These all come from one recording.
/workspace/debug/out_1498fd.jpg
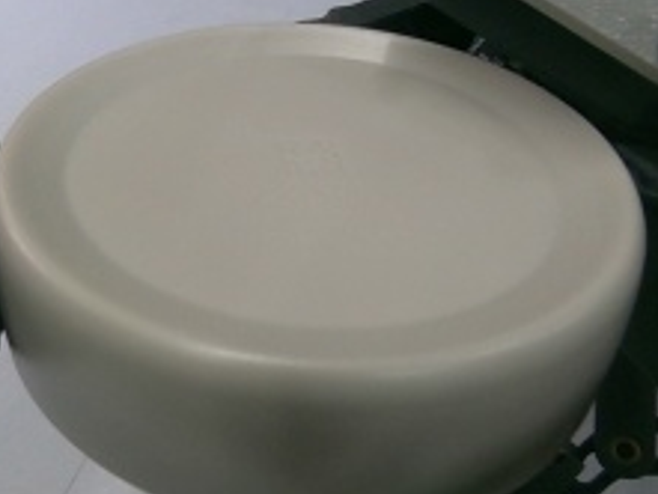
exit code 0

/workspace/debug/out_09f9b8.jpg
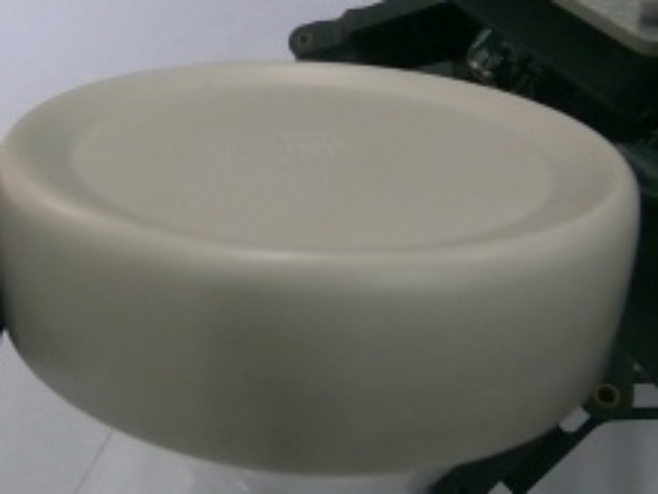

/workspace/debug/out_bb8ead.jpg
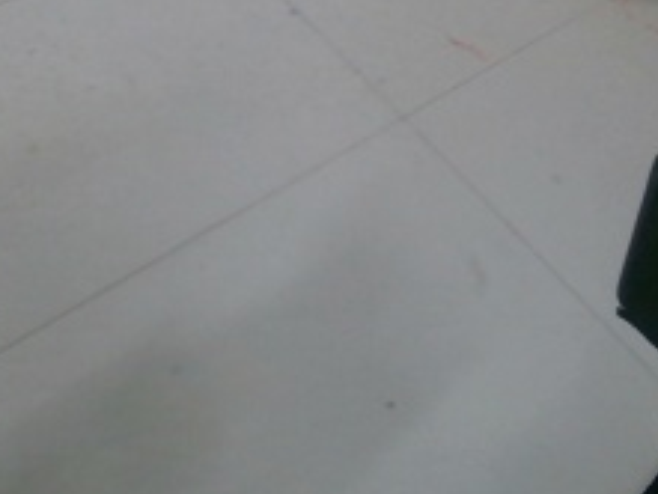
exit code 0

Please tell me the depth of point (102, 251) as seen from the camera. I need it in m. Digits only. 0.143
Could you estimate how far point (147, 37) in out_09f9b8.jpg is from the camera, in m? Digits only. 0.368
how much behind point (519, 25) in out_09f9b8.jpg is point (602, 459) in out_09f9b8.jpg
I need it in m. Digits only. 0.125
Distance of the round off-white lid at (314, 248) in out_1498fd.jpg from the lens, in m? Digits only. 0.071
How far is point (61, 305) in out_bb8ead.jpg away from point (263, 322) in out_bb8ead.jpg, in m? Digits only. 0.045
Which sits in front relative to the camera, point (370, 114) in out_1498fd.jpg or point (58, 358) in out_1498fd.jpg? point (58, 358) in out_1498fd.jpg
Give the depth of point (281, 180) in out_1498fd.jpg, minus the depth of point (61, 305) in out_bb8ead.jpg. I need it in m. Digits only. -0.056
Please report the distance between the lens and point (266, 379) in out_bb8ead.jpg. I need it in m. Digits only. 0.140
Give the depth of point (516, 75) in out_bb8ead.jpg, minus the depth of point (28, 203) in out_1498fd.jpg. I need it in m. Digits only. 0.139
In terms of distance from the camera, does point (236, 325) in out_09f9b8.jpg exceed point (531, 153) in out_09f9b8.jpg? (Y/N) N.
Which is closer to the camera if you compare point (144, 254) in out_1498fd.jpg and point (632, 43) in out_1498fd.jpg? point (144, 254) in out_1498fd.jpg
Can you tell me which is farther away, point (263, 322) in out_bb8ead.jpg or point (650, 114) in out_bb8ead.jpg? point (650, 114) in out_bb8ead.jpg
